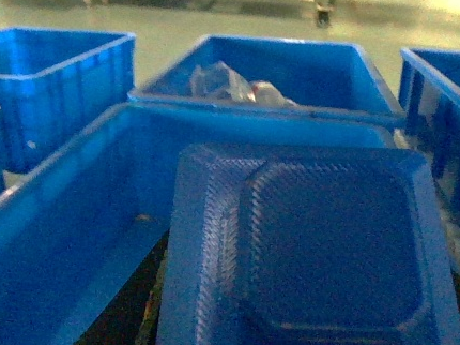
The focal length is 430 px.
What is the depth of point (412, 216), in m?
0.066
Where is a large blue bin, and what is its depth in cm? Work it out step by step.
Pixel: (308, 281)
Endpoints: (167, 267), (447, 267)
Size in the image = 447 - 167 = 280 px
Actual size ≈ 4.3 cm
Distance = focal length × actual size / size in the image = 430 × 4.3 / 280 = 6.6 cm
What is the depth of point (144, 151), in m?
0.540
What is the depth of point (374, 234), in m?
0.065
